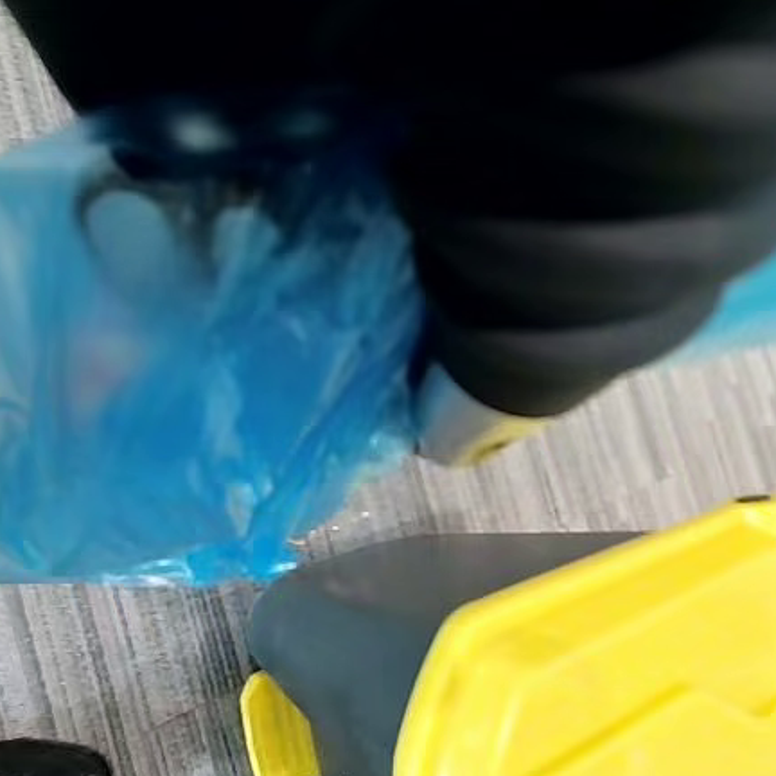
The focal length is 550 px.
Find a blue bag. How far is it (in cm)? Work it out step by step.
Position in the image: (153, 370)
Opposite edges: (156, 580), (160, 182)
Span in pixels = sqrt((160 - 156)^2 + (580 - 182)^2) = 398 px
Real span ≈ 5.9 cm
Depth = focal length * real span / span in pixels = 550 * 5.9 / 398 = 8.2 cm
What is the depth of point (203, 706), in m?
0.574
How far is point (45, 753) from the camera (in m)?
0.499
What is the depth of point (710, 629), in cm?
30.2
